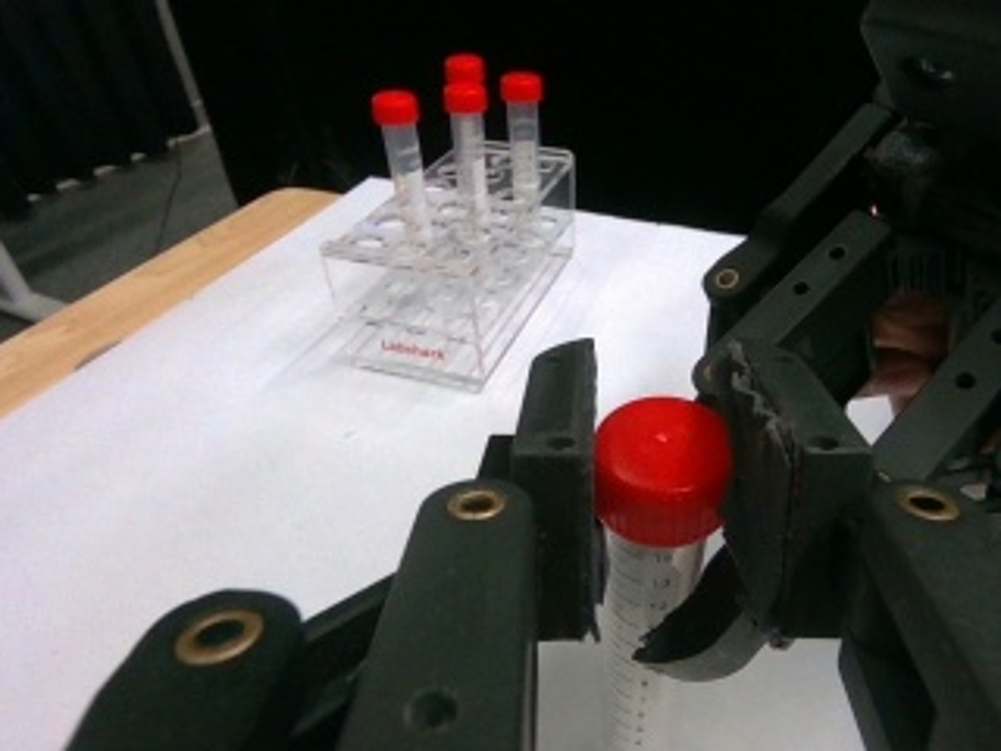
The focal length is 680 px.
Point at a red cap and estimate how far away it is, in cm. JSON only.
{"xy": [664, 445], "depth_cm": 9.0}
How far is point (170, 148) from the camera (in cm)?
226.2
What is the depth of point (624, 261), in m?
0.467
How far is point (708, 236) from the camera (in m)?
0.493
